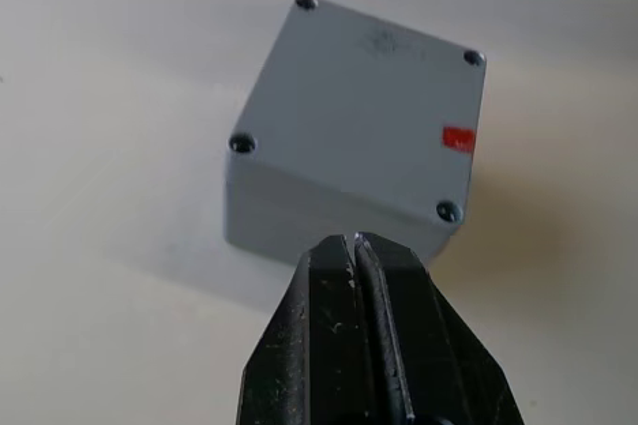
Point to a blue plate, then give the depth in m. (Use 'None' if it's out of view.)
None
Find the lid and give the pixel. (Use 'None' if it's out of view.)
column 368, row 91
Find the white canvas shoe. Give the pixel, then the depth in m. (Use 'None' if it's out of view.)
None
